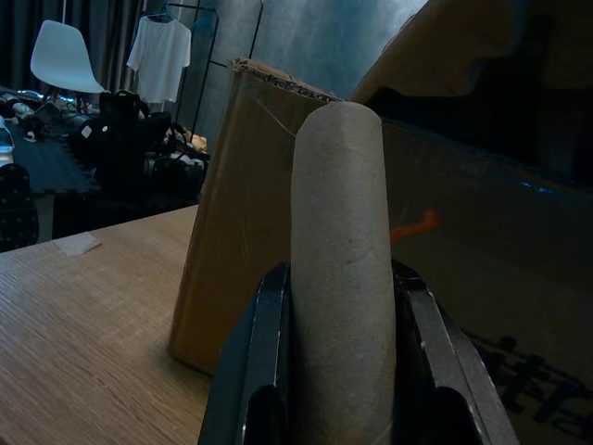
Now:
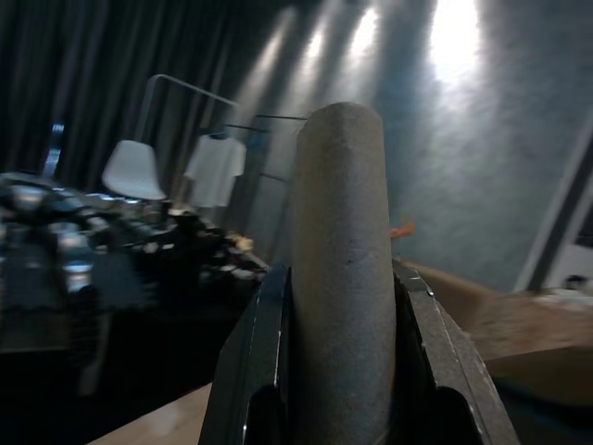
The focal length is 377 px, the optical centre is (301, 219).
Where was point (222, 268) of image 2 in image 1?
[170, 156]
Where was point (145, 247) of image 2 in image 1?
[79, 133]
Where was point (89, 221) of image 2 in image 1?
[12, 108]
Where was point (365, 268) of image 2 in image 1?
on the gripper
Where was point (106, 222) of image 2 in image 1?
[30, 109]
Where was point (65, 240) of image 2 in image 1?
out of view
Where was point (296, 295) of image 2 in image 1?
on the gripper
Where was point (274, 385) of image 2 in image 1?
on the gripper
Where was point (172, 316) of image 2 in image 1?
[118, 202]
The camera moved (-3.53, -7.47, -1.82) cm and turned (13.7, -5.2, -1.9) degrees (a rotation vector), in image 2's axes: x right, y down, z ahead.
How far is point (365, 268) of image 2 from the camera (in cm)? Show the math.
Match in image 1: it moves with the camera, so can't triangulate
Depth by eye ≈ 7.7 cm
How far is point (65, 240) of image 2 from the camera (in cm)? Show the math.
Match in image 1: out of view, so can't triangulate
Depth by eye ≈ 85.3 cm
